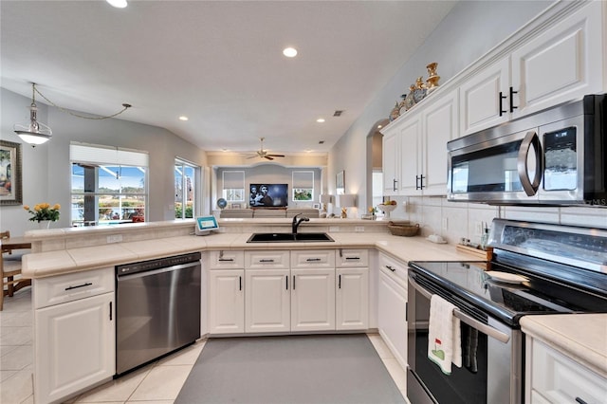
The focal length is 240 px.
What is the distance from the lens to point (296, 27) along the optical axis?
2303 mm

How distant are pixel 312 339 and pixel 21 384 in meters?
2.21

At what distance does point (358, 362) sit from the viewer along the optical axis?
2.02 metres

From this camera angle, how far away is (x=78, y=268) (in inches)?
62.1

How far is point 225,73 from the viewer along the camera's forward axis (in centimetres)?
316

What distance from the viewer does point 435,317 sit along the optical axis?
3.97 feet

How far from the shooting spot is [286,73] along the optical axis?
10.3ft

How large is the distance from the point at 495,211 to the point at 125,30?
11.6ft

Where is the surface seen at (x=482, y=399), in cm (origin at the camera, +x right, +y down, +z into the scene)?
(72, 79, 98)

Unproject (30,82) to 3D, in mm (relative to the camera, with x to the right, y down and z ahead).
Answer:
(-3756, -1652, 3363)

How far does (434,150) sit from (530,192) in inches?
36.1

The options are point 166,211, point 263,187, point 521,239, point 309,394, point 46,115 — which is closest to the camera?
point 521,239

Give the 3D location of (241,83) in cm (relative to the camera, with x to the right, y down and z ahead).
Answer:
(-88, -167, 345)

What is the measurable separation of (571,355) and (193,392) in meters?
2.04

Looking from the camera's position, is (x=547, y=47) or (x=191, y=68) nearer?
(x=547, y=47)

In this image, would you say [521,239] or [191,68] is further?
[191,68]

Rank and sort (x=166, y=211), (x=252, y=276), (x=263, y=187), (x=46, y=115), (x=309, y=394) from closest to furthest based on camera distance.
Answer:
(x=309, y=394) < (x=252, y=276) < (x=46, y=115) < (x=166, y=211) < (x=263, y=187)

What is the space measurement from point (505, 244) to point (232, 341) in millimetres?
2309

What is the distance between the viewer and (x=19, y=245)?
296 centimetres

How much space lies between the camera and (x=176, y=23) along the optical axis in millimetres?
2246

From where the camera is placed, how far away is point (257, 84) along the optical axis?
11.4ft

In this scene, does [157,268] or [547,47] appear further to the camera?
[157,268]

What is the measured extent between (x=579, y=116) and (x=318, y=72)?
2747 millimetres
